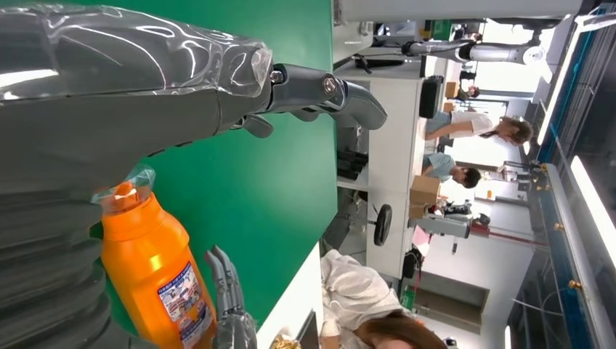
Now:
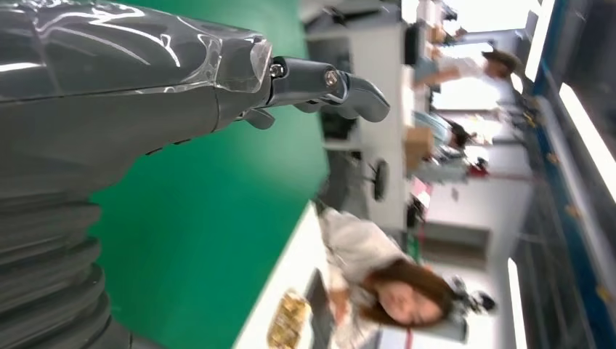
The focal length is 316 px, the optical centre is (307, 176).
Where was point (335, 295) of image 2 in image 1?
[327, 340]
